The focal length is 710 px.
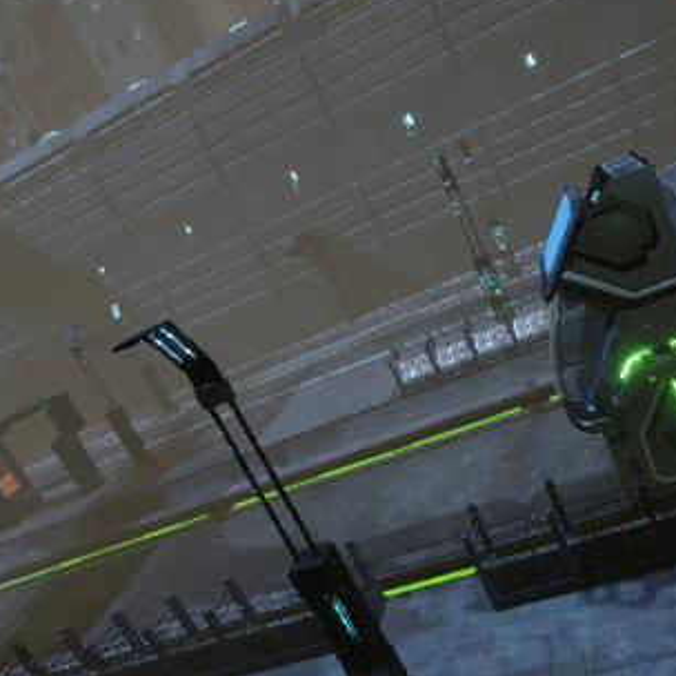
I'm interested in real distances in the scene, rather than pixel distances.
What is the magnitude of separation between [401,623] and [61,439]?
765 inches

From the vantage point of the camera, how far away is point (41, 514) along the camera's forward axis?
2779 cm

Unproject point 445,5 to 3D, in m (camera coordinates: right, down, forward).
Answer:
(4.66, -13.61, 30.96)

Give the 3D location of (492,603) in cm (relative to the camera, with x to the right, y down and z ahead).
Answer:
(219, 377, 952)

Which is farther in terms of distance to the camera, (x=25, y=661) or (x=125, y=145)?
(x=125, y=145)

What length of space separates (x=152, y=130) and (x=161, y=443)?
15.6 m

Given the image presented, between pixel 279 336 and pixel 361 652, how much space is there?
2986 cm

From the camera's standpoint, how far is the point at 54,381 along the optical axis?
41798 mm

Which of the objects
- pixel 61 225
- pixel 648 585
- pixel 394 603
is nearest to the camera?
pixel 648 585

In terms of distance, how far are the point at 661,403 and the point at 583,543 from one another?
244 centimetres

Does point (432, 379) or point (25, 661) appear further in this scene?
point (432, 379)

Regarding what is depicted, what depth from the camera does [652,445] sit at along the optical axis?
33.2 feet

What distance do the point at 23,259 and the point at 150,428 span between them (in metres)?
12.5

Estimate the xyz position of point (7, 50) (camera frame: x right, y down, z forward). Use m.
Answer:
(-21.49, -18.61, 51.96)

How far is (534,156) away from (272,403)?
1592cm

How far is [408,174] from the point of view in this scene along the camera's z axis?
109 feet

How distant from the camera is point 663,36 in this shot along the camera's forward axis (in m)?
29.2

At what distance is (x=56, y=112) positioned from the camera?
53930 mm

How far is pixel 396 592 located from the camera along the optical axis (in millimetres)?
12814

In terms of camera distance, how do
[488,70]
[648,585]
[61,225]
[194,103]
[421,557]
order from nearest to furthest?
[648,585]
[421,557]
[488,70]
[194,103]
[61,225]

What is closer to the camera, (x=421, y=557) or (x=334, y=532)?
(x=421, y=557)

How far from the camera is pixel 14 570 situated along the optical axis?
24010 mm

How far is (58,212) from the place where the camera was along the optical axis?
38.4 metres
